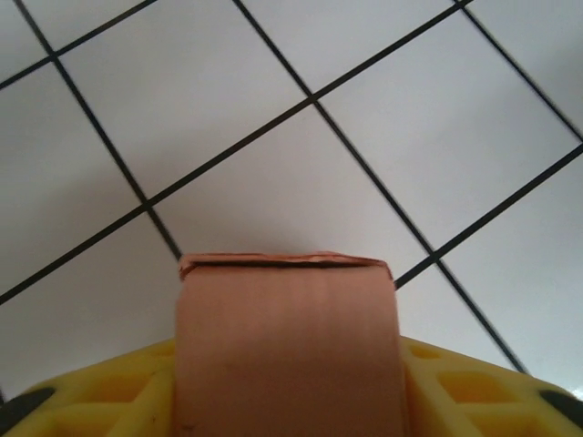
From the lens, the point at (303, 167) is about 18.0 centimeters away.
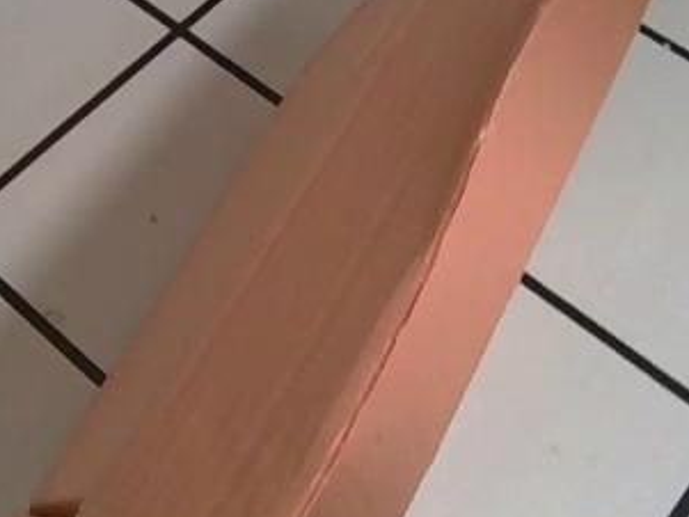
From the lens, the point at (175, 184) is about 26.5 centimeters away.
